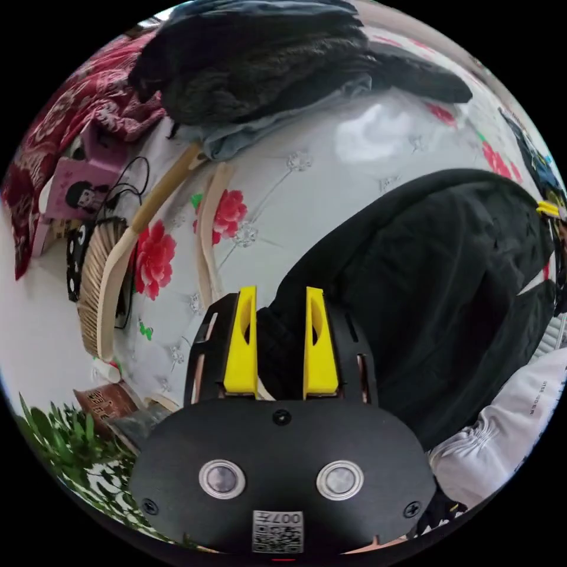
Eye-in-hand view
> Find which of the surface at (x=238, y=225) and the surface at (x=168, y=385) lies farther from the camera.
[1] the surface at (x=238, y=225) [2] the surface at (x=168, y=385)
2
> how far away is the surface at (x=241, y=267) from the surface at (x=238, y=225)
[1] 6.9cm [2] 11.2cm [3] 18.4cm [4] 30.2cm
1
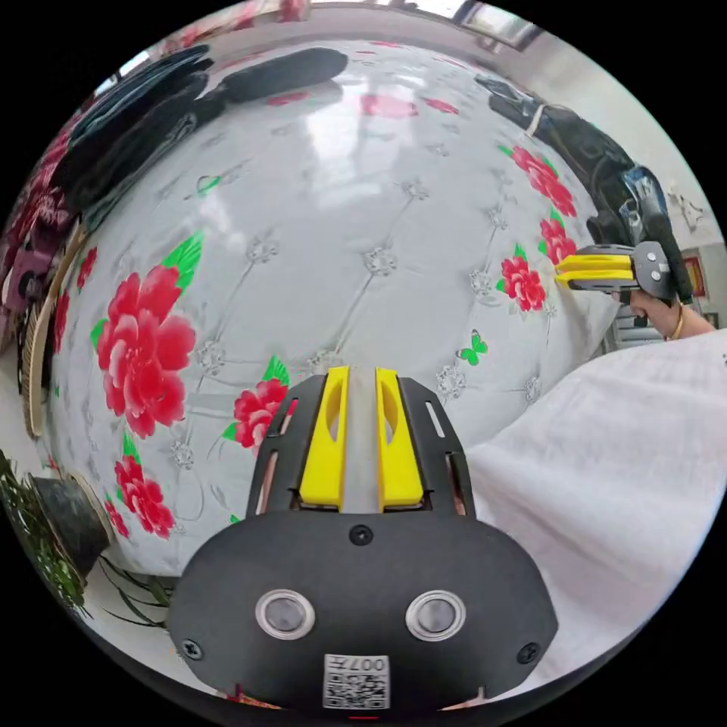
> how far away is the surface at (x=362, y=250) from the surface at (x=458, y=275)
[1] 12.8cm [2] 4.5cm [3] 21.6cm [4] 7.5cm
1
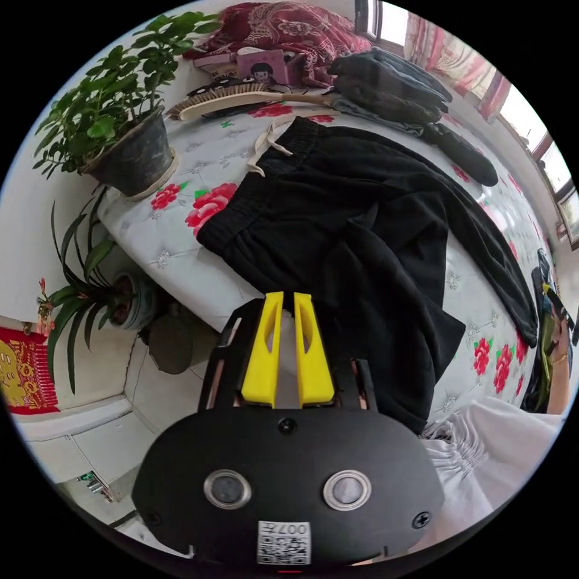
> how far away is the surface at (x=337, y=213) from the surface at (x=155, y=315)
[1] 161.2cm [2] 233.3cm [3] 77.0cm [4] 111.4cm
4
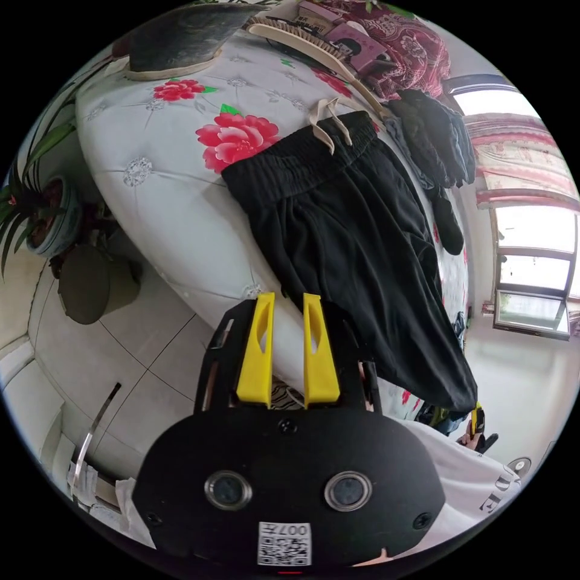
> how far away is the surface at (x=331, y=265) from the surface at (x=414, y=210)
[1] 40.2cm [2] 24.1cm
1
